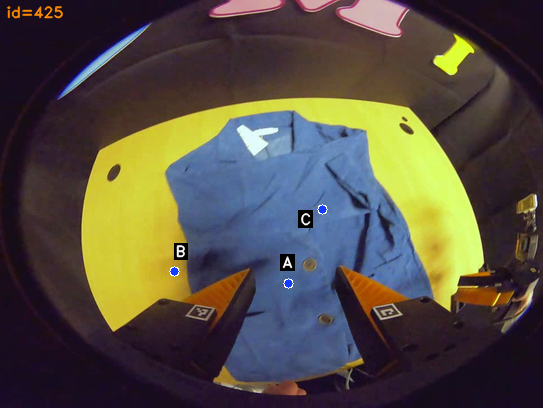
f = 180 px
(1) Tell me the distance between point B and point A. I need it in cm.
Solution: 21.2
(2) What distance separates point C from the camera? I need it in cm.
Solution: 29.8
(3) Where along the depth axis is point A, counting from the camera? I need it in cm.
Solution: 25.3
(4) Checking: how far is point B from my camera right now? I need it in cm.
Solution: 28.5
